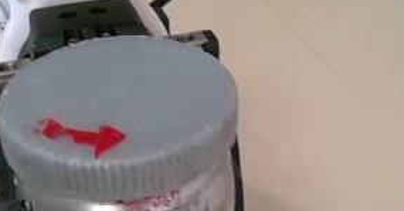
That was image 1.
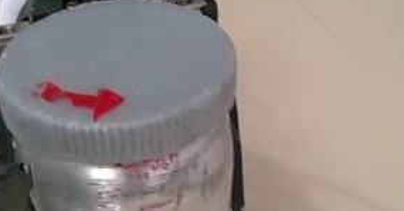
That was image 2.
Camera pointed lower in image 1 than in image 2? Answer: No.
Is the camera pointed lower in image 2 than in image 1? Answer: Yes.
